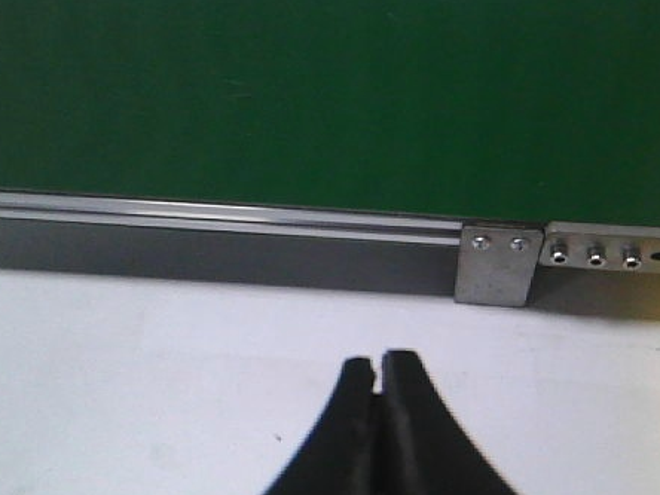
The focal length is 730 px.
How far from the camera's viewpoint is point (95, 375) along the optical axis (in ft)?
1.129

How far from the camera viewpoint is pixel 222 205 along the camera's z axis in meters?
0.301

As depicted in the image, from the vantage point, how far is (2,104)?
0.339 meters

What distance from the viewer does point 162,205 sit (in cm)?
30.6

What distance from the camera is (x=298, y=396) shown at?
1.080 ft

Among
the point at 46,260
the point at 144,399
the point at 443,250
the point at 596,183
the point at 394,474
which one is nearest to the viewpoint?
the point at 394,474

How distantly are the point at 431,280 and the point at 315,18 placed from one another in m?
0.138

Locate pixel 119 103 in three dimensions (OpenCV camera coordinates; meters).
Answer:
(-0.094, -0.065, 0.334)

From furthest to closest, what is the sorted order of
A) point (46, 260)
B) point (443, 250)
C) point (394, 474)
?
point (46, 260)
point (443, 250)
point (394, 474)

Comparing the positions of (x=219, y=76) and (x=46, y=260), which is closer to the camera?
(x=219, y=76)

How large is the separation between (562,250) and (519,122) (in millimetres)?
61

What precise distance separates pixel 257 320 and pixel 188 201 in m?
0.074

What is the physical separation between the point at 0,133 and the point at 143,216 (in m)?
0.079

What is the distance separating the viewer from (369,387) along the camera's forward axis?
0.101 m

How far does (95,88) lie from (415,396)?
0.285m

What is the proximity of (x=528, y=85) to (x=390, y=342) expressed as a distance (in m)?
0.132

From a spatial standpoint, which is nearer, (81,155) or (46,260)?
(81,155)

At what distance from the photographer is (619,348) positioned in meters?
0.323

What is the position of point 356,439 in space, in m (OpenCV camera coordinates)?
(0.003, 0.023, 0.088)

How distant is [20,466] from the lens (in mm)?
327

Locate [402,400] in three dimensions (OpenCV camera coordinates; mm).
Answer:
(9, 20, 96)

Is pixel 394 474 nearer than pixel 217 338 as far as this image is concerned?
Yes

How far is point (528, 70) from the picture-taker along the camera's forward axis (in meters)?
0.320
